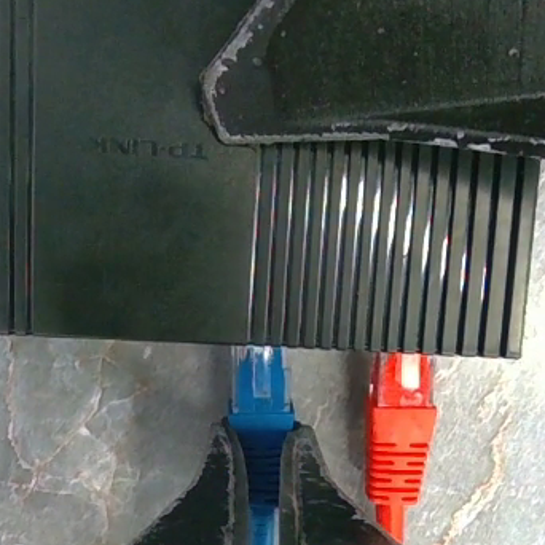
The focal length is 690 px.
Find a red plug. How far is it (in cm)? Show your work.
Location: (400, 415)
Opposite edges: (367, 446), (429, 448)
Size in the image = √((429 - 367)² + (448 - 446)²) = 62 px
Real size ≈ 1.3 cm
Distance = focal length × real size / size in the image = 690 × 1.3 / 62 = 14.5 cm
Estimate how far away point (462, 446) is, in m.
0.16
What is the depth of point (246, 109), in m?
0.11
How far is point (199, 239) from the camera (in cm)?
12.1
